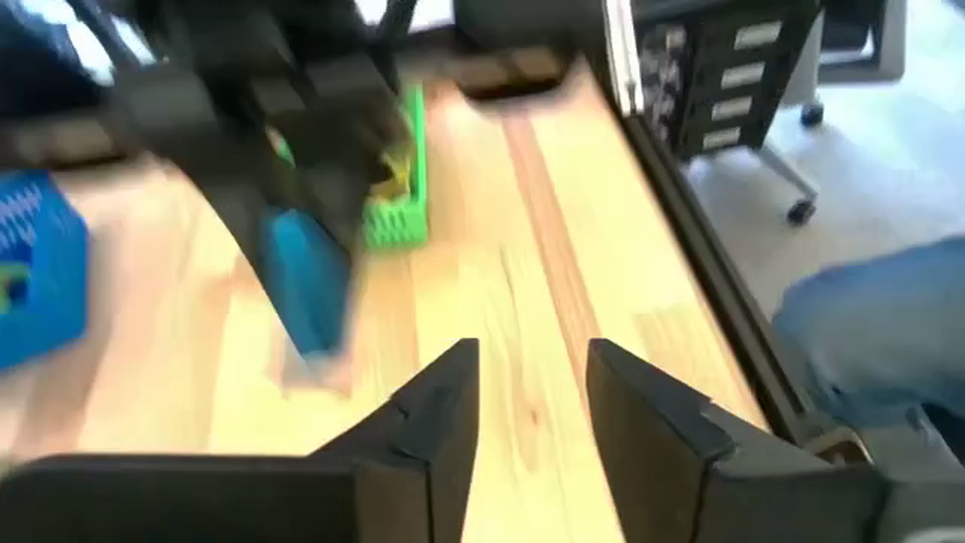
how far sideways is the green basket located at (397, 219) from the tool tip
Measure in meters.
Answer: 0.073 m left, approximately.
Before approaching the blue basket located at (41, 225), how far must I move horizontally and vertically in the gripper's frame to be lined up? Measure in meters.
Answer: Move 0.345 m left and 0.033 m down.
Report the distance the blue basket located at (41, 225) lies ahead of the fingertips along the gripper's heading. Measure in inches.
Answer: 10.1 in ahead.
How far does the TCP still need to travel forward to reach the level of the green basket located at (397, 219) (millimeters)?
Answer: It's 232 mm.
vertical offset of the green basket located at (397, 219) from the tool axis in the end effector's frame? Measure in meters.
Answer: Shift 0.023 m down.
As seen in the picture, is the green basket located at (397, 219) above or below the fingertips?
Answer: In the picture, the green basket located at (397, 219) is above the fingertips.
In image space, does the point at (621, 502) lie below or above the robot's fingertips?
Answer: In the image, the point at (621, 502) is below the robot's fingertips.
